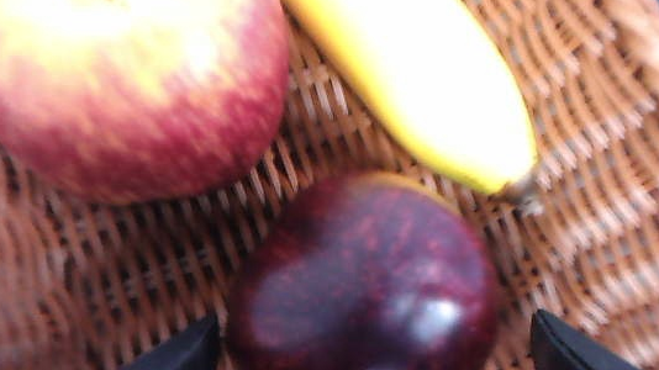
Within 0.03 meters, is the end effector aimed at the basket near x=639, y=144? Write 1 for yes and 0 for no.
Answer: 0
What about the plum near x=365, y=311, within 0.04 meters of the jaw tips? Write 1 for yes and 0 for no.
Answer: 1
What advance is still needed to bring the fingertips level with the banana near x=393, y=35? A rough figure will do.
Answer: 4 centimeters
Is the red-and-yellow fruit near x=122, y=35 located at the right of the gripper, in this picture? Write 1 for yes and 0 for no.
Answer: 0
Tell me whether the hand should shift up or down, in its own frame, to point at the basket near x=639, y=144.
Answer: up
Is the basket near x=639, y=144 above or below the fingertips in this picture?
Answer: above
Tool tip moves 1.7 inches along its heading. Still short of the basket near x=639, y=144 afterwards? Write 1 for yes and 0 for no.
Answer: 0
